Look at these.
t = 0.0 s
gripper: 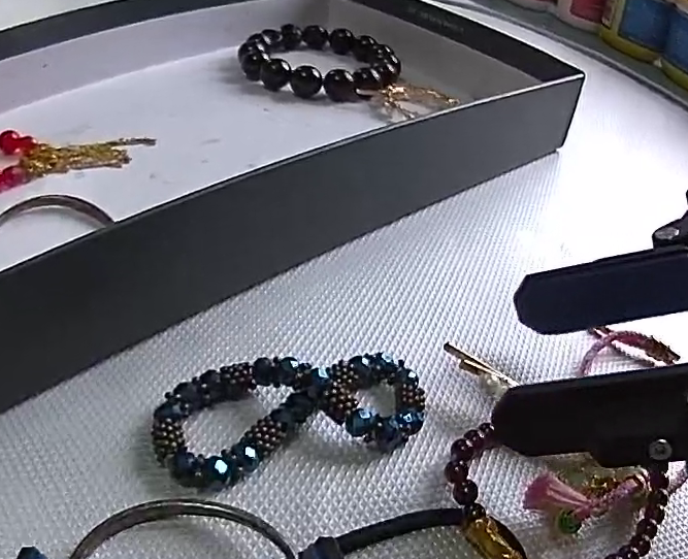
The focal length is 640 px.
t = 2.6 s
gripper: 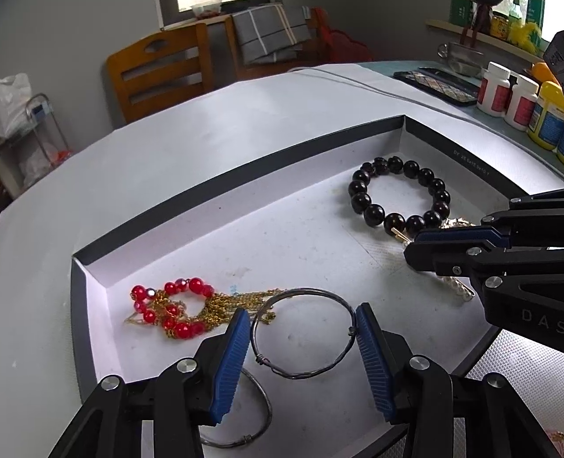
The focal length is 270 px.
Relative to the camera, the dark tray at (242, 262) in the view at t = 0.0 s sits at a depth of 173 mm.
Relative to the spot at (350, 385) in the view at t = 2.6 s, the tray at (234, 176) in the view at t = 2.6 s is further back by 64 mm.
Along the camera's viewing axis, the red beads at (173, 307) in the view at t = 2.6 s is 145 mm out.
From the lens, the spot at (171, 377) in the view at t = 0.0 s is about 154 mm away.
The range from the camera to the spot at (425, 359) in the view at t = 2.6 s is 69 mm.
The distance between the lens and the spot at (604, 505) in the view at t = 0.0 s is 138 mm.
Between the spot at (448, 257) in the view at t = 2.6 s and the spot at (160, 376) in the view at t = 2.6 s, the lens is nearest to the spot at (160, 376) in the view at t = 2.6 s.
